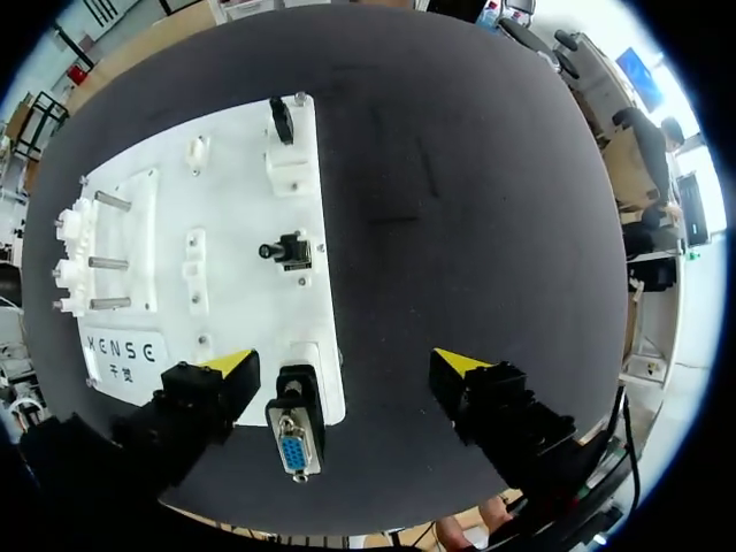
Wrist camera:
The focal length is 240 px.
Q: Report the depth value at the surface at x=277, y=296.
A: Roughly 151 millimeters.
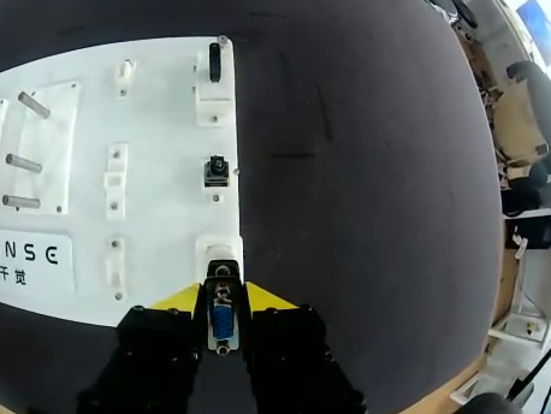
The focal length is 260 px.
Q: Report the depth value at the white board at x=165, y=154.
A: Roughly 177 millimeters.
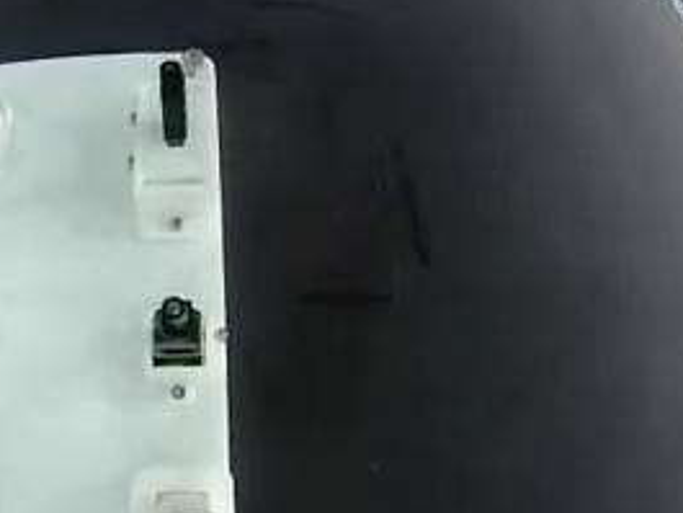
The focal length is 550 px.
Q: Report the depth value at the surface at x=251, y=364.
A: Roughly 195 millimeters.
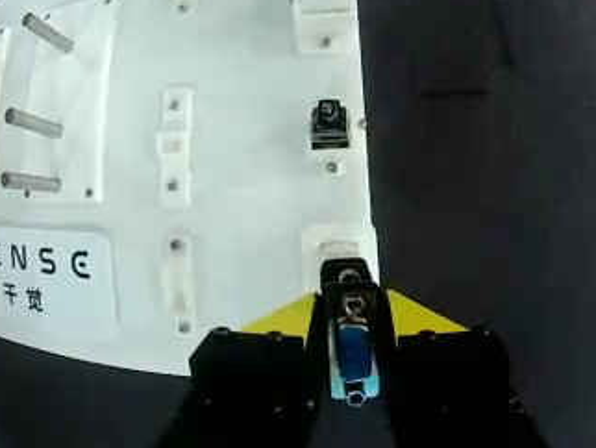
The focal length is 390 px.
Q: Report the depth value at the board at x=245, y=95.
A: Roughly 184 millimeters.
